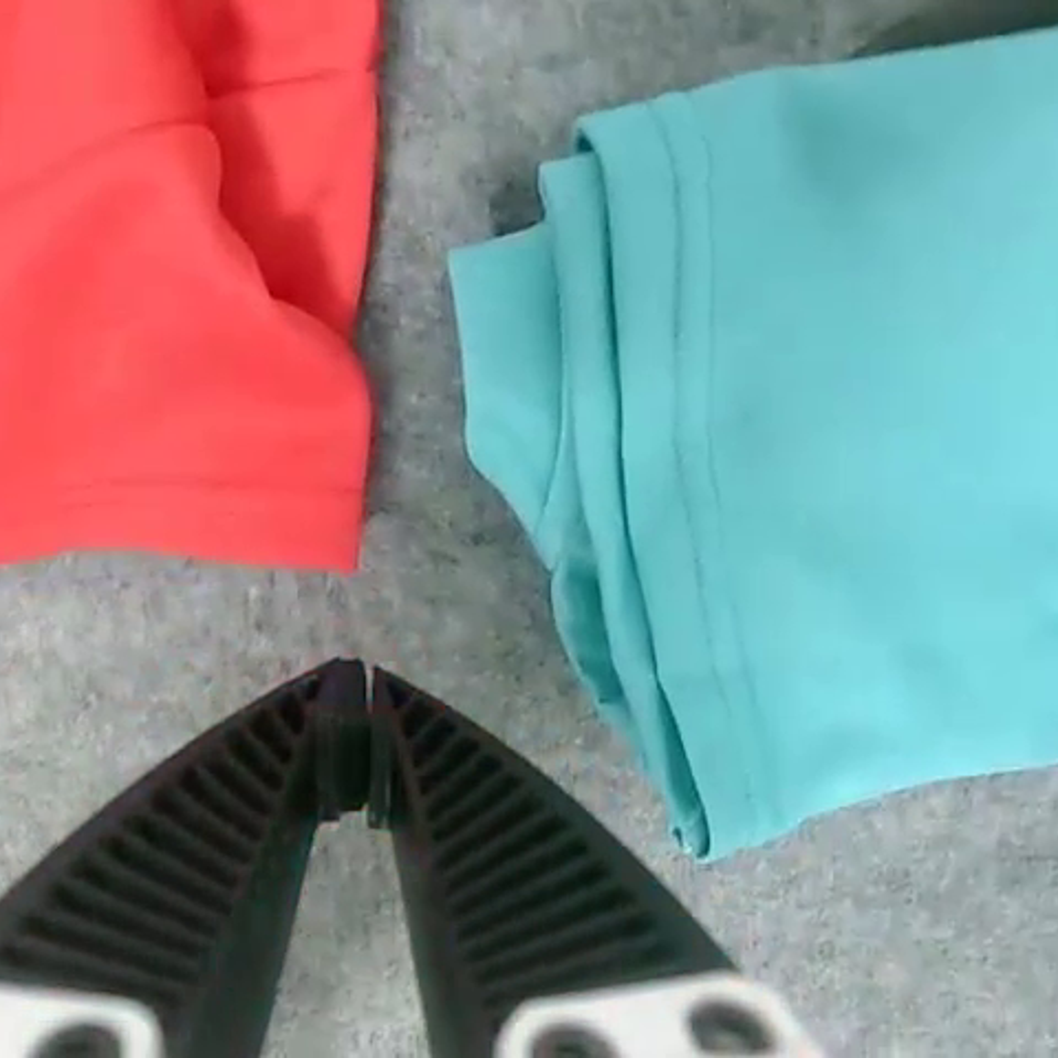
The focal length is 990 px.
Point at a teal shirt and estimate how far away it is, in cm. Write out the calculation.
Location: (790, 358)
Edges: (767, 71), (874, 797)
Apparent span = √((874 − 767)² + (797 − 71)²) = 734 px
Actual span ≈ 14.2 cm
Depth = focal length × actual span ÷ apparent span = 990 × 14.2 ÷ 734 = 19.2 cm
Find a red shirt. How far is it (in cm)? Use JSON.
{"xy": [36, 247], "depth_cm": 19.5}
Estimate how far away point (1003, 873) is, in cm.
26.7
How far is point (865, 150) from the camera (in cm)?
17.0
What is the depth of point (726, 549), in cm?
19.4
